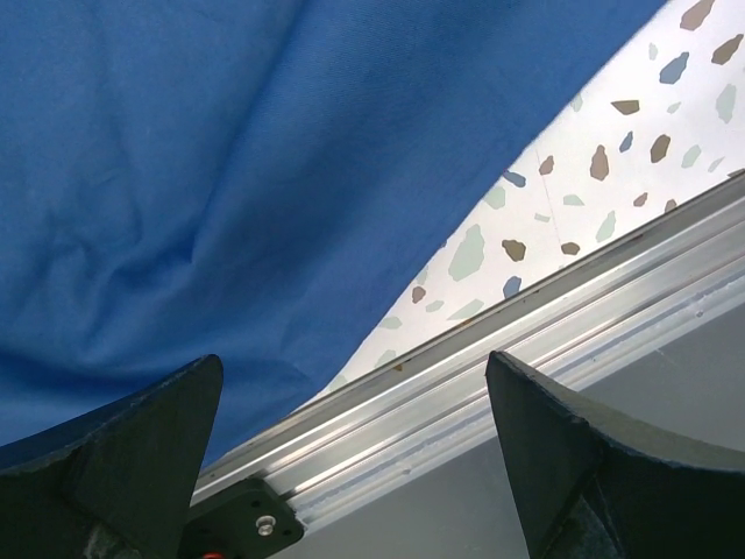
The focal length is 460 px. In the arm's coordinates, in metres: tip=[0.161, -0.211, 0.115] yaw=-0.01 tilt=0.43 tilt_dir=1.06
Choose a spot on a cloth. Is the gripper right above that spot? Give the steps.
Cloth: pixel (234, 175)
Spot straight below the gripper: (320, 244)
Gap right in the picture ≈ -0.039 m
Gap up in the picture ≈ 0.039 m
Picture right, in the arm's axes = (cos(yaw), sin(yaw)) = (cos(-0.01), sin(-0.01)) = (1.000, -0.010)
Picture up, in the arm's axes = (-sin(yaw), cos(yaw)) = (0.010, 1.000)
Move = gap right × picture right + gap up × picture up = -0.039 × (1.000, -0.010) + 0.039 × (0.010, 1.000) = (-0.039, 0.039) m
Target = tip + move = (0.161, -0.211) + (-0.039, 0.039) = (0.122, -0.172) m
Distance to move = √((-0.039)² + 0.039²) = 0.055 m
Lined up (within 0.02 m)? 0.055 ≥ 0.02, so no
